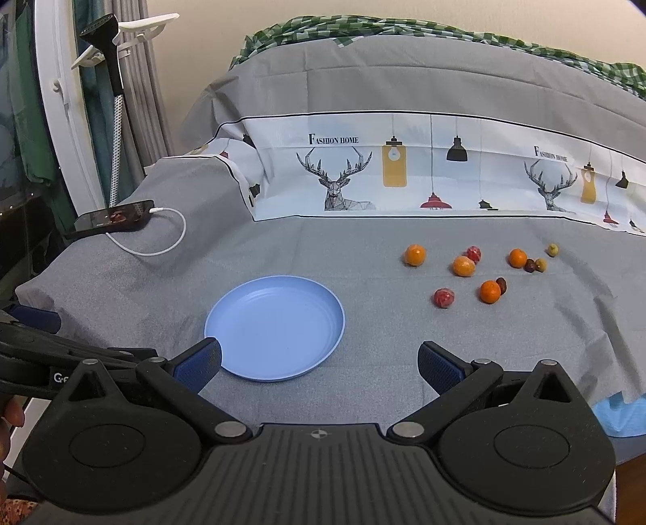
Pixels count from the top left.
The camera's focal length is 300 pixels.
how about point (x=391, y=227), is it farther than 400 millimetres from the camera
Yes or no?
Yes
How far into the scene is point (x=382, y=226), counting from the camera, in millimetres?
Approximately 651 millimetres
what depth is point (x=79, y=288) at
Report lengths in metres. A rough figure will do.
Approximately 0.30 metres
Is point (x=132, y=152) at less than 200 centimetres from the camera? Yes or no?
Yes
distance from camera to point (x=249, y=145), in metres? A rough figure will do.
Approximately 0.73 metres
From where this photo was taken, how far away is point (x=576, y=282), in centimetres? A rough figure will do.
Approximately 44 centimetres
